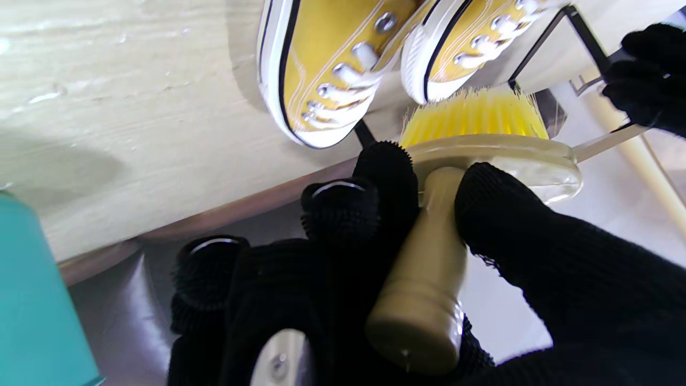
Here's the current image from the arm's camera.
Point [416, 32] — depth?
Approx. 22.0 cm.
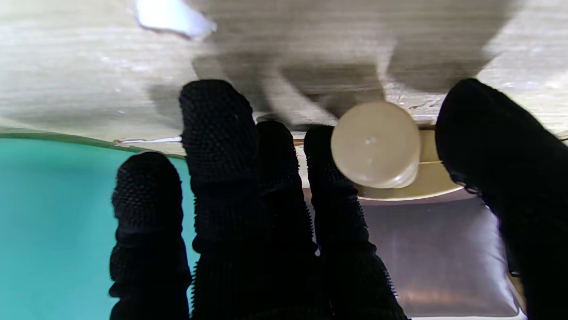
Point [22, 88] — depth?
Approx. 7.5 cm.
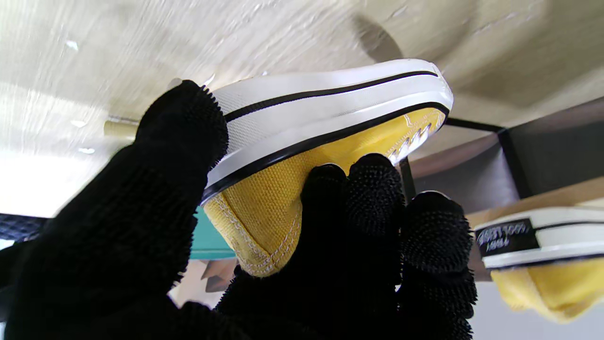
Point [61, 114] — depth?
Approx. 31.6 cm.
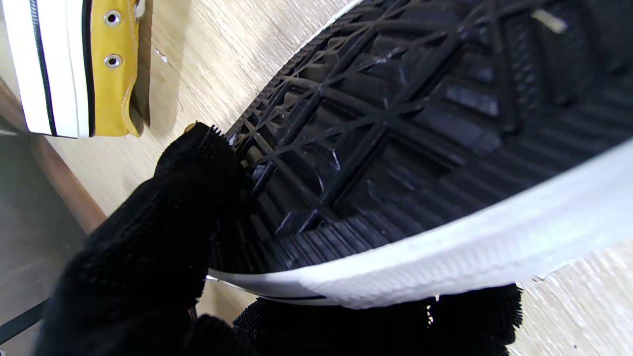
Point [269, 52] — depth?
Approx. 12.1 cm.
